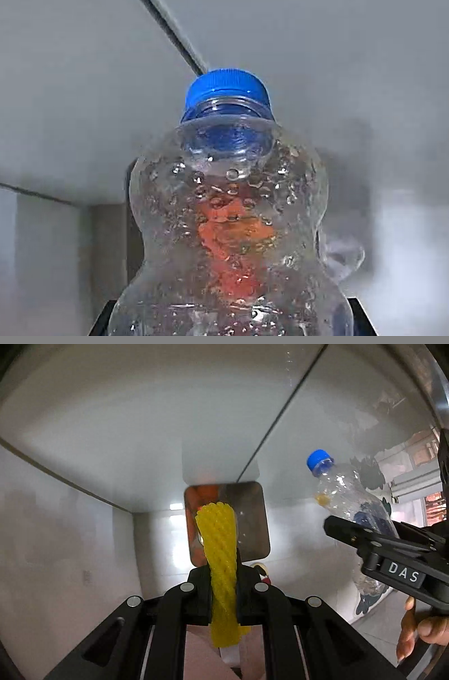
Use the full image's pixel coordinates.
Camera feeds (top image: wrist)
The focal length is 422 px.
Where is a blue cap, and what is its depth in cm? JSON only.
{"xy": [227, 86], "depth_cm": 12.7}
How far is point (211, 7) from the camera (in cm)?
17.1
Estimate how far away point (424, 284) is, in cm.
63.6
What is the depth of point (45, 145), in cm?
37.2
